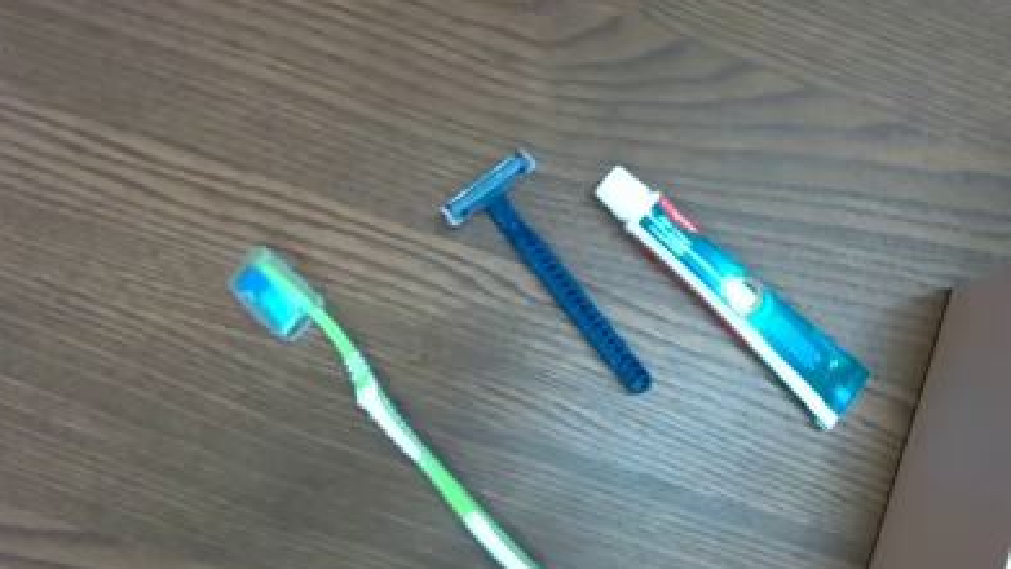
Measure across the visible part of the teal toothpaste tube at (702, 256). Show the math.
Actual size ≈ 14.4 cm
Edges: (614, 168), (850, 404)
Size in the image = √((850 - 614)² + (404 - 168)²) = 334 px
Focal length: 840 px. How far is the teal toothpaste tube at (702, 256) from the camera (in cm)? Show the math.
Distance from the camera = focal length × actual size / size in the image = 840 × 14.4 / 334 = 36.2 cm
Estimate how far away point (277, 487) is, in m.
0.348
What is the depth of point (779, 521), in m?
0.370
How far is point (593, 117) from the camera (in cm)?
37.2
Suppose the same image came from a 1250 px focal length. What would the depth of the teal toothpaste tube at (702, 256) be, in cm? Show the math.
Distance from the camera = focal length × actual size / size in the image = 1250 × 14.4 / 334 = 53.9 cm
